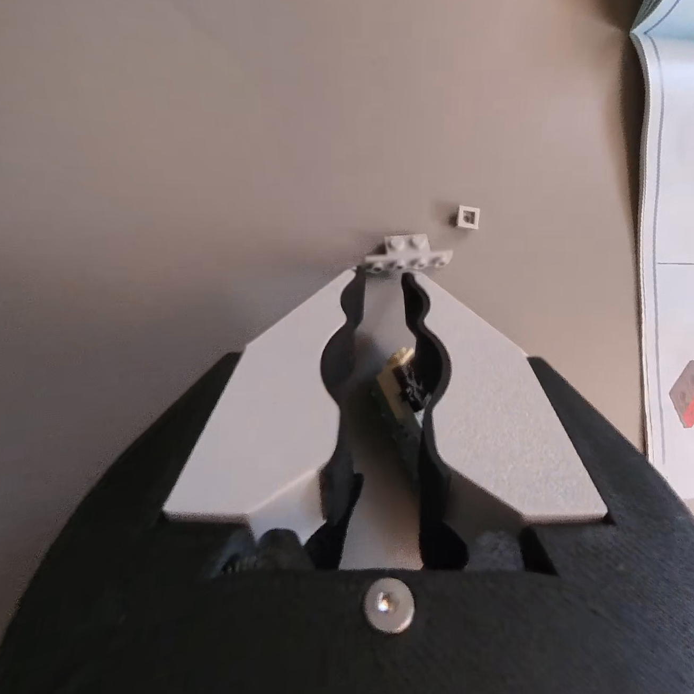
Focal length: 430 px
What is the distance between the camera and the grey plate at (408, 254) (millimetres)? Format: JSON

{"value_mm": 150}

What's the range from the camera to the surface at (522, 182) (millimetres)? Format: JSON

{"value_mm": 158}

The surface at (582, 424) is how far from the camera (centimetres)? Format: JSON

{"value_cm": 7.7}

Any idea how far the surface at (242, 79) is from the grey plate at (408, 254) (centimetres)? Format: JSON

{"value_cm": 8.7}

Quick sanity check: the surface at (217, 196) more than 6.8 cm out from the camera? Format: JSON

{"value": true}

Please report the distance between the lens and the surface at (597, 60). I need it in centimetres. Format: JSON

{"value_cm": 15.8}

